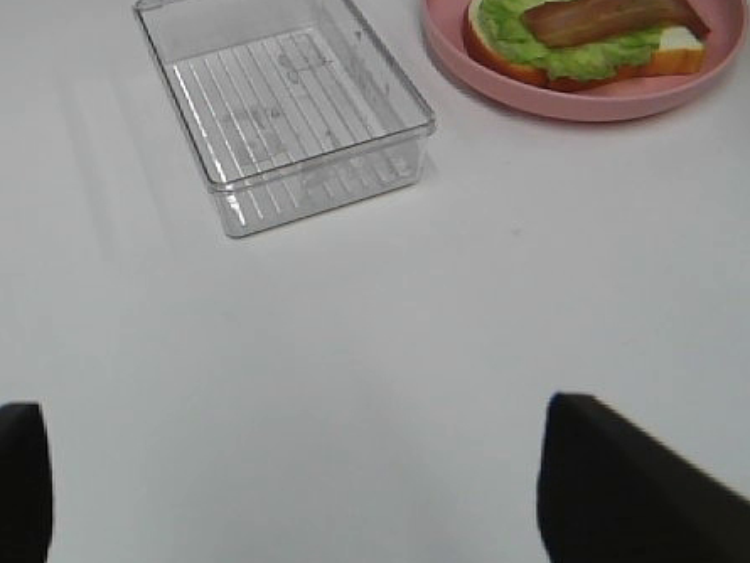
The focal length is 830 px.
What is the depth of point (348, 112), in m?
0.539
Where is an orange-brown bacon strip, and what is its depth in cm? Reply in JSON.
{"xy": [637, 4], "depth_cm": 53.8}
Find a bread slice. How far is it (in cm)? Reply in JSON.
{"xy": [678, 56], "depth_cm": 52.7}
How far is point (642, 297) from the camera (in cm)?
43.4
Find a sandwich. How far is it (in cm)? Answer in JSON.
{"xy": [555, 29], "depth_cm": 53.3}
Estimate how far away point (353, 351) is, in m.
0.421
